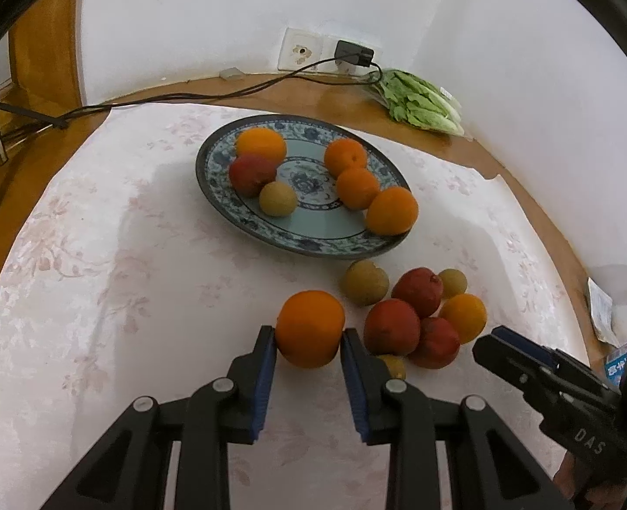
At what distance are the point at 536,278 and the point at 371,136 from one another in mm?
278

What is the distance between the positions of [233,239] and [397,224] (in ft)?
0.351

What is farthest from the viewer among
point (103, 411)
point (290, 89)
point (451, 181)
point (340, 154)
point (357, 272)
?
point (290, 89)

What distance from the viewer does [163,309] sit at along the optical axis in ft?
0.407

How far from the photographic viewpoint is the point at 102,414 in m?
0.081

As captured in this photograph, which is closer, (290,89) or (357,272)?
(357,272)

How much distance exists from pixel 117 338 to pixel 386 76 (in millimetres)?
524

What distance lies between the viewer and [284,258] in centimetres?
16.5

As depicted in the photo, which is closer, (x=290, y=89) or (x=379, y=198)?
(x=379, y=198)

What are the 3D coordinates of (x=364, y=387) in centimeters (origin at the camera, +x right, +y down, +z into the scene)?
(1.7, 4.3, 7.8)

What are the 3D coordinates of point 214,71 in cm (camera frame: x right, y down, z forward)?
(-15.6, -29.7, 33.5)

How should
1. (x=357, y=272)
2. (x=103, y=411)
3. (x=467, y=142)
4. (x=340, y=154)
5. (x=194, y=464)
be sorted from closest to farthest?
(x=194, y=464), (x=103, y=411), (x=357, y=272), (x=340, y=154), (x=467, y=142)

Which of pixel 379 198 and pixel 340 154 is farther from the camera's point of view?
pixel 340 154

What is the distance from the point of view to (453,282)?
0.176m

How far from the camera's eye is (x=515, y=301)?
212 mm

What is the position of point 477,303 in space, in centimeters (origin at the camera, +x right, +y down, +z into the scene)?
(10.7, 3.1, 14.9)

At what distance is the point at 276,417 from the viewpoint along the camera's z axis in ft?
0.361

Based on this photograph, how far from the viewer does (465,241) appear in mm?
239

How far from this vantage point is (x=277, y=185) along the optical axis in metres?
0.166

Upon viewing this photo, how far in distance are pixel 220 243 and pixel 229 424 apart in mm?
115

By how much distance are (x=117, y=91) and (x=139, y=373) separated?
382 mm

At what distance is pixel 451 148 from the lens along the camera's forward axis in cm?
41.6

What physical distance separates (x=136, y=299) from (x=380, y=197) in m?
0.164
